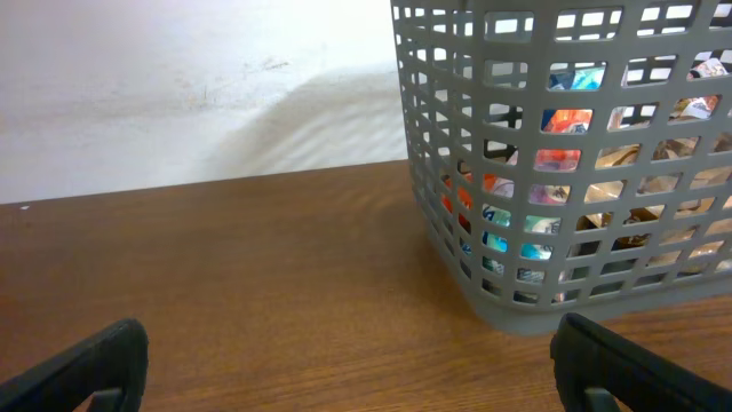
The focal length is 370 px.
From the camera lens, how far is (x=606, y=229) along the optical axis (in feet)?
0.771

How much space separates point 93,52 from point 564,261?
2.005 feet

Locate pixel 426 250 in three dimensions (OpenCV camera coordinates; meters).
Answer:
(0.066, 0.048, 0.417)

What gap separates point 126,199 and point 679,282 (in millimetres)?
683

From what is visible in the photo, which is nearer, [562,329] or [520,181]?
[562,329]

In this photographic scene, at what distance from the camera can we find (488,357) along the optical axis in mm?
291

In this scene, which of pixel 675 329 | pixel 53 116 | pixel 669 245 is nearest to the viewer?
pixel 669 245

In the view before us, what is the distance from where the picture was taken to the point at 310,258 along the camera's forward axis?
0.416m

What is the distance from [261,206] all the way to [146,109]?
225 millimetres

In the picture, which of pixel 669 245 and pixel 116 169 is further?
pixel 116 169

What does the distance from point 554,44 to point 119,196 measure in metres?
0.632

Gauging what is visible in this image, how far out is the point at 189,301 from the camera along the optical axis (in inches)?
14.38

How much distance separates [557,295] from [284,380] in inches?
8.56

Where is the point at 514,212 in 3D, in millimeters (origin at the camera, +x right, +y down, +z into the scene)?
(91, 3, 231)

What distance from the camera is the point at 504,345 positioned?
301 mm

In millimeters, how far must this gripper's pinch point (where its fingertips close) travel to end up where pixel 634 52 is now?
174

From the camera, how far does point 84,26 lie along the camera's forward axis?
48.1 centimetres

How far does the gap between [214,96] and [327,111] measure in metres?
0.168

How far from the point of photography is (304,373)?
0.944ft

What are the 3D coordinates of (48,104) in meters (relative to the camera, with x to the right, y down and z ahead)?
(-0.450, -0.145, 0.519)

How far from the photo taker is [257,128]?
57.8 centimetres

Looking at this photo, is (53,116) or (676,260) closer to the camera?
(676,260)

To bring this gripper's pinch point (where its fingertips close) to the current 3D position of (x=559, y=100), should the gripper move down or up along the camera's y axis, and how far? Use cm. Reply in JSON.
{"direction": "up", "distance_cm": 8.6}

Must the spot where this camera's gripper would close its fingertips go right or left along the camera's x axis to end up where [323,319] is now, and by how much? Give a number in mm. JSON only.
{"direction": "left", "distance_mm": 39}

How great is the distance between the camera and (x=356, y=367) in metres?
0.290

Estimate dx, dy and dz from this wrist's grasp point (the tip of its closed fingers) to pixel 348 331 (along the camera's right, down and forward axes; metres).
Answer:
(-0.016, 0.074, 0.228)

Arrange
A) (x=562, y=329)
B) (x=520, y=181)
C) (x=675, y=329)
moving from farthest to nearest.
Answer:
1. (x=675, y=329)
2. (x=520, y=181)
3. (x=562, y=329)
